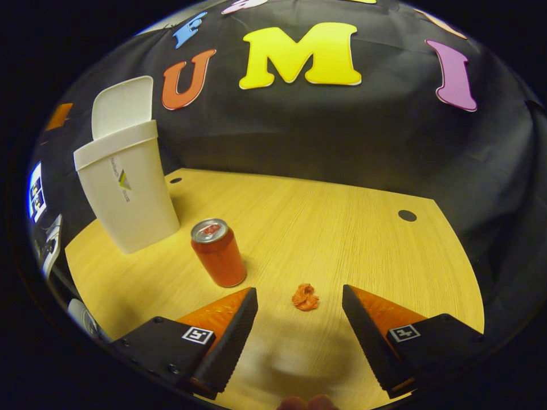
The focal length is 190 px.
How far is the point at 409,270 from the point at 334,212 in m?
0.243

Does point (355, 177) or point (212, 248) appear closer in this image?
point (212, 248)

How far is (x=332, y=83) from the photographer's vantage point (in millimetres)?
362

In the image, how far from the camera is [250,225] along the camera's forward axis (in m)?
0.409

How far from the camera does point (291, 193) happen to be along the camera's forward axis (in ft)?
1.743

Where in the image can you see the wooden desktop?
(333,228)

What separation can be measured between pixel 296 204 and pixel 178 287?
0.359 metres

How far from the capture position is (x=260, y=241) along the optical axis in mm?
362

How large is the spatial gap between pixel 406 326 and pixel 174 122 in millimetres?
835

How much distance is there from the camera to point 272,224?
1.344 feet

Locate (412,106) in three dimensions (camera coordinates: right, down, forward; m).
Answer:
(0.346, -0.305, 0.301)

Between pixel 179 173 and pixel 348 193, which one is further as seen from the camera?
pixel 179 173

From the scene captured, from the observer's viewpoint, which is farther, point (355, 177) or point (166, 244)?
point (355, 177)

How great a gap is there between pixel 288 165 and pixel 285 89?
0.283 metres

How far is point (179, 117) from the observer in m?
0.565

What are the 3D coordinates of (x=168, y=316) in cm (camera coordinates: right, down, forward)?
(-17.8, 19.7, 20.1)

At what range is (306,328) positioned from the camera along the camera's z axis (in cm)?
18.8

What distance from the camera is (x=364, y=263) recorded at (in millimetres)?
282
